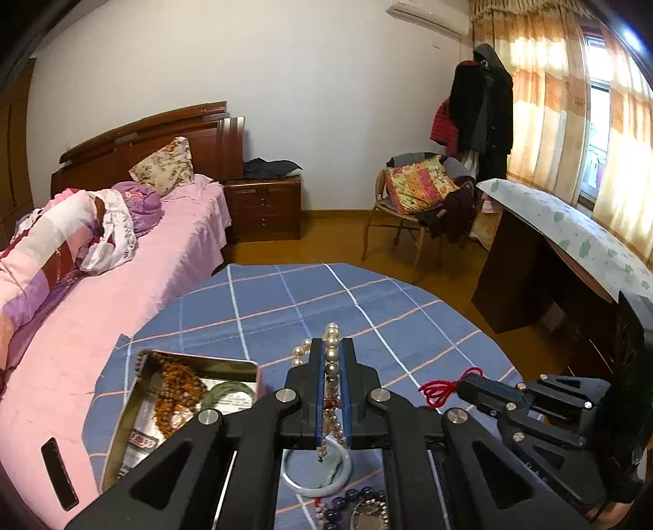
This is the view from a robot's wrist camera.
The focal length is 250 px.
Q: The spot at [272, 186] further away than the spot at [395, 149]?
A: no
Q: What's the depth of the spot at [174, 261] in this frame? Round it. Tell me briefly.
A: The camera is 0.8 m from the spot at [174, 261].
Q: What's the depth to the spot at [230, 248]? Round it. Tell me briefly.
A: 1.7 m.
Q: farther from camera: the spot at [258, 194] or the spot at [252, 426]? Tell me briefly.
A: The spot at [258, 194], by depth.
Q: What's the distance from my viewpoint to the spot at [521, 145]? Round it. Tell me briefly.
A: Around 1.3 m.
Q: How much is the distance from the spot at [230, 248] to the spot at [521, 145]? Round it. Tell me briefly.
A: My estimate is 2.4 m.
